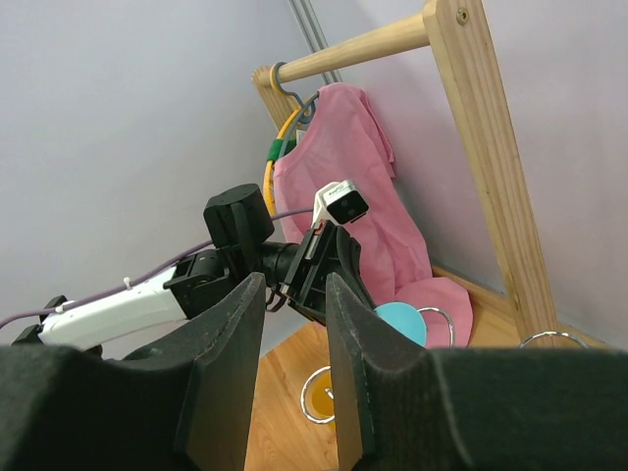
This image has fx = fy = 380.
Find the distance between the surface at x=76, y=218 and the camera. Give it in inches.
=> 30.5 in
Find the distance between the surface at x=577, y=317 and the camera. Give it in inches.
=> 25.3 in
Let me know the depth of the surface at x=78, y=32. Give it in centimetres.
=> 69.3 cm
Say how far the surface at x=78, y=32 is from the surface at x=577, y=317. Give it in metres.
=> 1.018 m
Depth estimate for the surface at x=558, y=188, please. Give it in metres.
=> 0.534 m
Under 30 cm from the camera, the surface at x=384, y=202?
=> no
